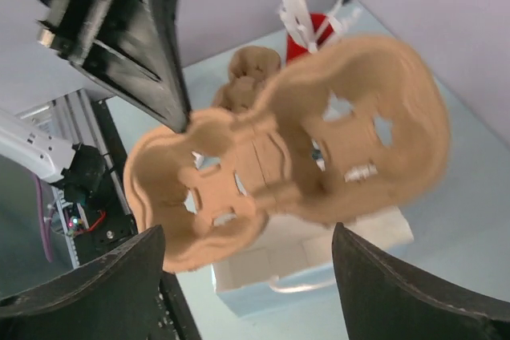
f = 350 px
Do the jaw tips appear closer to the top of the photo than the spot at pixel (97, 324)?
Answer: Yes.
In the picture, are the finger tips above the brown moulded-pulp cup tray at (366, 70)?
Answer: No.
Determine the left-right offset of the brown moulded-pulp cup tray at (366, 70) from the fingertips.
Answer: Right 7.4 centimeters.
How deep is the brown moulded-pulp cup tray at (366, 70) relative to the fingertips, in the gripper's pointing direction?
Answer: 11.3 centimeters.
